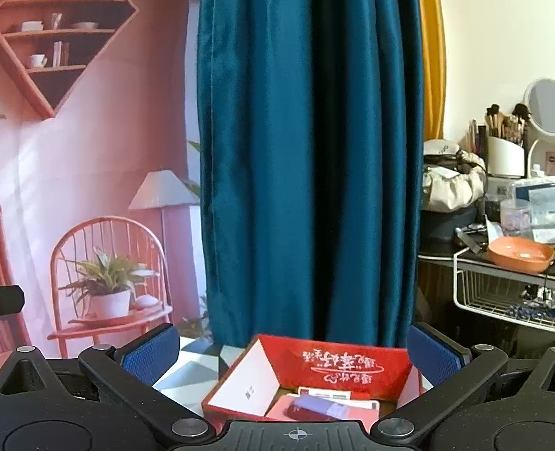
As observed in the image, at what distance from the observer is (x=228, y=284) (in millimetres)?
769

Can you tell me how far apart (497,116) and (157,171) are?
1.08 metres

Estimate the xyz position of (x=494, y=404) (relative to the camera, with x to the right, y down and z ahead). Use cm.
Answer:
(4.4, 3.6, 5.4)

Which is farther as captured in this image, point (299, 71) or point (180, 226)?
point (180, 226)

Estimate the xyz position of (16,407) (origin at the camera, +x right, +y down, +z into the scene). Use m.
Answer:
(-0.055, 0.036, 0.050)

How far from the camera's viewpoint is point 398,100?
0.63m

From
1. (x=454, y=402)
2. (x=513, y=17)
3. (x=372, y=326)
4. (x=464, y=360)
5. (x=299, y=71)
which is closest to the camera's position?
(x=454, y=402)

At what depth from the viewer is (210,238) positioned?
28.74 inches

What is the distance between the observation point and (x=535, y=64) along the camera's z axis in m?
0.80

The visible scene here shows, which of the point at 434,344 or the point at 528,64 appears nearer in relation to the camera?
the point at 434,344

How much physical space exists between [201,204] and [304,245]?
0.22 metres

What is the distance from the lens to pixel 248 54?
0.61 m

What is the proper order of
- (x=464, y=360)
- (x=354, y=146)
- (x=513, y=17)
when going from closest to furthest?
1. (x=464, y=360)
2. (x=354, y=146)
3. (x=513, y=17)

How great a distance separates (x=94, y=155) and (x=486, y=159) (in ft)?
3.92

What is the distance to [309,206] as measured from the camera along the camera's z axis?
0.68m

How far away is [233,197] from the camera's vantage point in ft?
2.28

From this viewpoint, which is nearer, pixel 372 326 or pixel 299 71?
pixel 299 71

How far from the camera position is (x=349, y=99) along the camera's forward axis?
0.62m

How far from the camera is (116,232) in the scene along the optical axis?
1038 mm

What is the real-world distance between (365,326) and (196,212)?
0.73 meters

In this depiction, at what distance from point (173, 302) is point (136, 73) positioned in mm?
795

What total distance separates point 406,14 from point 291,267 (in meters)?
0.63

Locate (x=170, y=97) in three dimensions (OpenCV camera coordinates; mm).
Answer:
(-363, -432, 1089)
